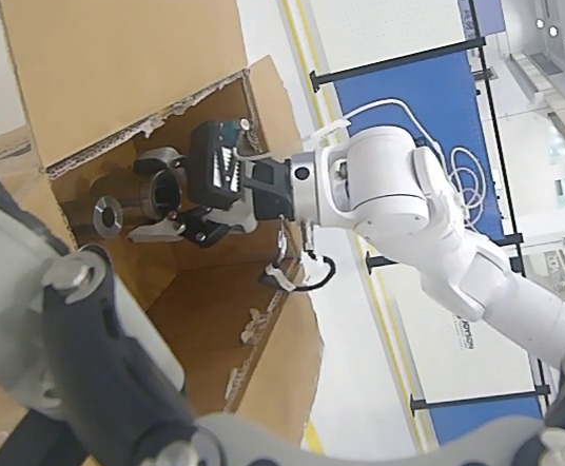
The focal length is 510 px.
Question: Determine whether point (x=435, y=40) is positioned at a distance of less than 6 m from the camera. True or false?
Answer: True.

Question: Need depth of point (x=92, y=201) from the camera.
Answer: 0.50 m.

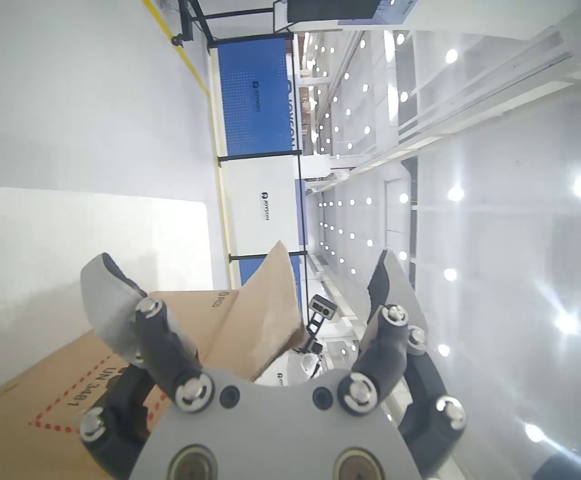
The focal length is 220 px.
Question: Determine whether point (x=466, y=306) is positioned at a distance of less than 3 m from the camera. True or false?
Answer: False.

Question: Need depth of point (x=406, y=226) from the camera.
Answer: 5.44 m.

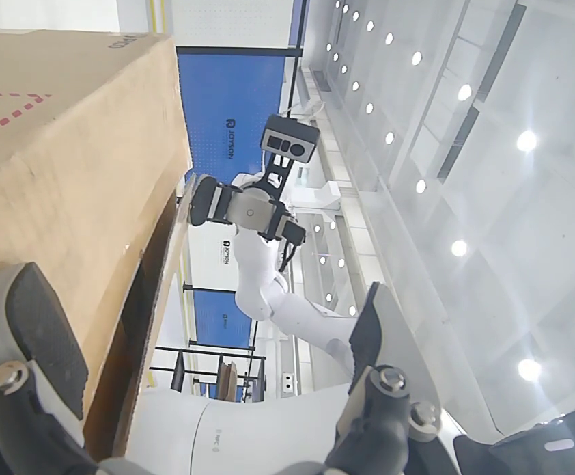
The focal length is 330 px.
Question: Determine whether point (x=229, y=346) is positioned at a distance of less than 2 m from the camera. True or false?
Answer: False.

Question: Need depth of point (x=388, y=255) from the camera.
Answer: 6.53 m.

